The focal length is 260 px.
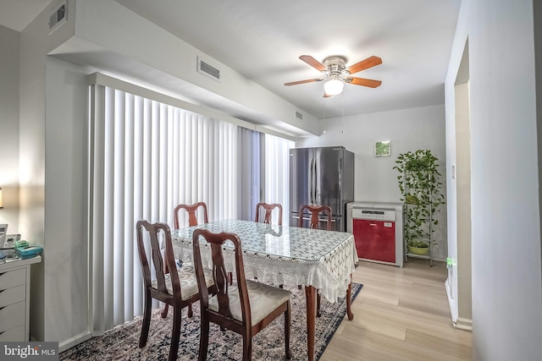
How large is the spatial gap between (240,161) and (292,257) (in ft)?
7.12

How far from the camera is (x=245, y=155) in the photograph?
3.75 m

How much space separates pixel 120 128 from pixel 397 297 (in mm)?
3304

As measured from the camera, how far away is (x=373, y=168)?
4.67 meters

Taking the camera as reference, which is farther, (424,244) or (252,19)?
(424,244)

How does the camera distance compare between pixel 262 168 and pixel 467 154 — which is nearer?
pixel 467 154

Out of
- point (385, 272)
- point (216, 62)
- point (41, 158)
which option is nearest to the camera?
point (41, 158)

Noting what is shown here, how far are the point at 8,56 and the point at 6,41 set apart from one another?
0.40 feet

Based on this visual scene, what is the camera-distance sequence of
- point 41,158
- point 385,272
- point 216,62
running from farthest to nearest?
point 385,272 → point 216,62 → point 41,158

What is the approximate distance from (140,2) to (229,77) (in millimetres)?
1099

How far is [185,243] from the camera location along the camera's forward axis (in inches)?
87.6

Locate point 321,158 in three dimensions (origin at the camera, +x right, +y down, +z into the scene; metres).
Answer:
(0.84, -0.37, 4.29)

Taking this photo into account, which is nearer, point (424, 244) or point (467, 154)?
point (467, 154)

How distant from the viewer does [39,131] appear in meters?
1.91

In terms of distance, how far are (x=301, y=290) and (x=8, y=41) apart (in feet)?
11.8

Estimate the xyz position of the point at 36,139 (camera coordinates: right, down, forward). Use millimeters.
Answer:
(-1767, -313, 1941)

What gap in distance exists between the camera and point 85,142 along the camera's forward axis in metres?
2.04

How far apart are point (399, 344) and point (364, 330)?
28cm

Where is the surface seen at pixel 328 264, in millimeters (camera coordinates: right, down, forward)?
(403, 591, 1814)

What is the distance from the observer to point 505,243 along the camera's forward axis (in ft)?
3.11

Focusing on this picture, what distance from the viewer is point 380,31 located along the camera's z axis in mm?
2104

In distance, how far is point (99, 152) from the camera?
208 cm

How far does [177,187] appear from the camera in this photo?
9.14 feet
